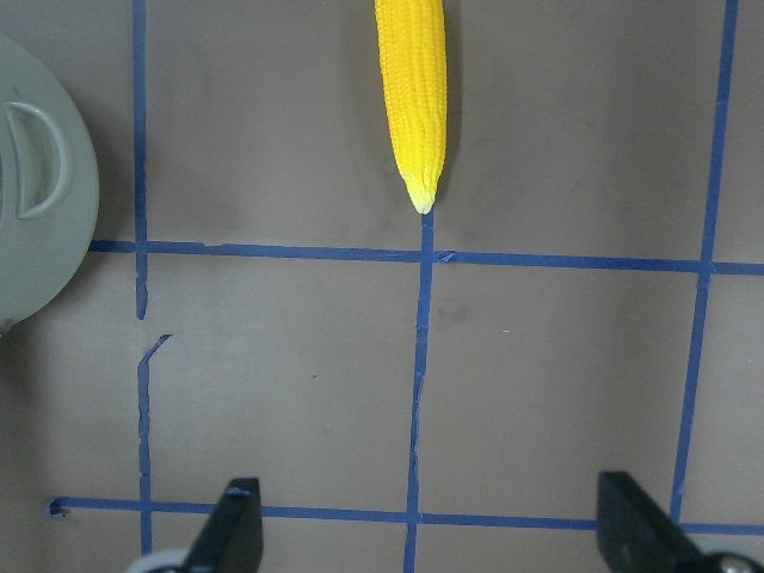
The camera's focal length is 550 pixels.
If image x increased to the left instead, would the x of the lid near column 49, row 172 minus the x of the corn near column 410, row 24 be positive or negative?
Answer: positive
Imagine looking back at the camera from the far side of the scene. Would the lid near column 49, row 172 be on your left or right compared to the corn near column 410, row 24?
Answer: right
